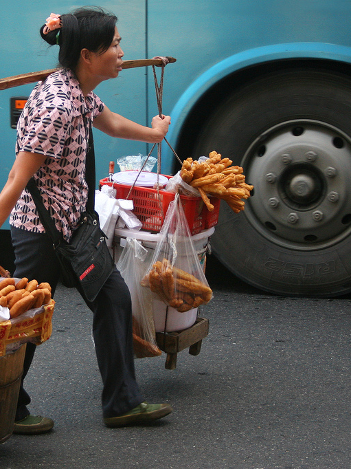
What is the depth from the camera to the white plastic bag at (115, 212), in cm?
648.4
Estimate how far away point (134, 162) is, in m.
7.387
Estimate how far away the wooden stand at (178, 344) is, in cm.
651.2
